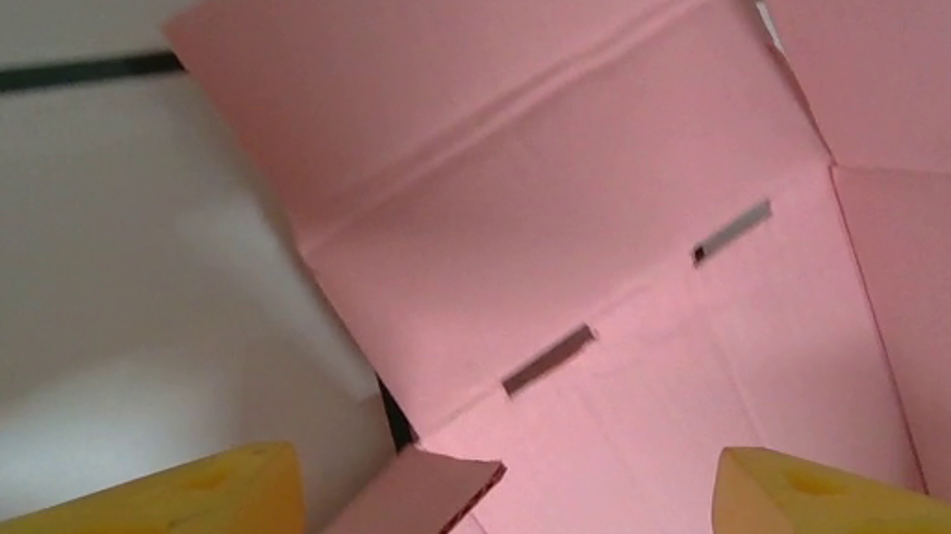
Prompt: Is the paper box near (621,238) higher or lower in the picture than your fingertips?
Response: higher

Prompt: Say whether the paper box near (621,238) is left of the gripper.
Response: no

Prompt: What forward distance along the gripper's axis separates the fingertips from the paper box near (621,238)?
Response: 5.6 cm

